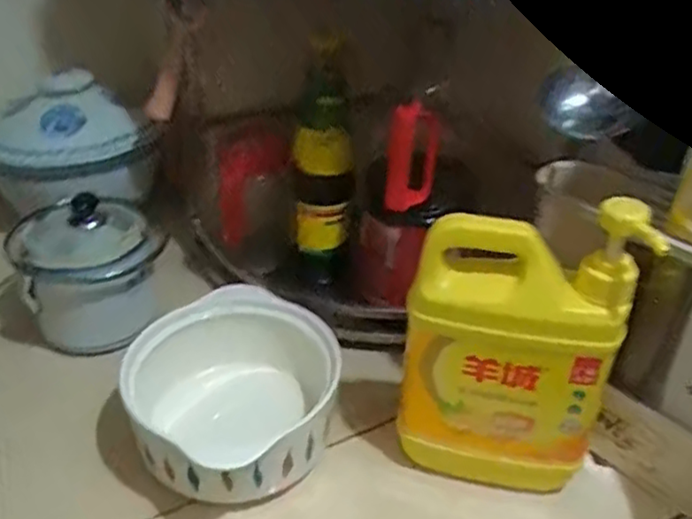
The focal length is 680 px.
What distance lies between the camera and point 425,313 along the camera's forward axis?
1.563ft

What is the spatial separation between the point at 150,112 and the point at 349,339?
31.9cm

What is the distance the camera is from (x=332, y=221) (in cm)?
72.2

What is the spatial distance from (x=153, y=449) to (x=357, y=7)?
390 mm

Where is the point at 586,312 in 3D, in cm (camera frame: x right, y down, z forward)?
(15.8, 3.5, 44.6)

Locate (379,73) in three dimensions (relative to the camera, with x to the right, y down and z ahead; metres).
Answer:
(0.030, -0.167, 0.612)

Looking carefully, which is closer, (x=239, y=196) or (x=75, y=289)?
(x=75, y=289)

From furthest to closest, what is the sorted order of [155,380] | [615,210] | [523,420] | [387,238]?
[387,238]
[155,380]
[523,420]
[615,210]

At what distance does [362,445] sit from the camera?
0.58m

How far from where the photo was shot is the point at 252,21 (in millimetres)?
717

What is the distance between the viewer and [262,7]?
716 mm

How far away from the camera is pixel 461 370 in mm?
491

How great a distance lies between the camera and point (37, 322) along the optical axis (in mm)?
653

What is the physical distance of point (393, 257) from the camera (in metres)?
0.66

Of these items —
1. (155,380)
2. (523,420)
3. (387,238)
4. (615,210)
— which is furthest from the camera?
(387,238)

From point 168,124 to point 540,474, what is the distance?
0.51 metres

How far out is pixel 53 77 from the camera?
0.71 meters

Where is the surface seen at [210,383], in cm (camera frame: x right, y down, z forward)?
(-12.1, 11.1, 60.5)

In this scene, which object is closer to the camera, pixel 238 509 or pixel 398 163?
pixel 238 509

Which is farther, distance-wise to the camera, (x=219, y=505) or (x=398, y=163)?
(x=398, y=163)

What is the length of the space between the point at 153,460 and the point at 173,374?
109mm

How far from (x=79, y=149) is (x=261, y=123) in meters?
0.23

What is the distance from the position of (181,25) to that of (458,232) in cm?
36.6
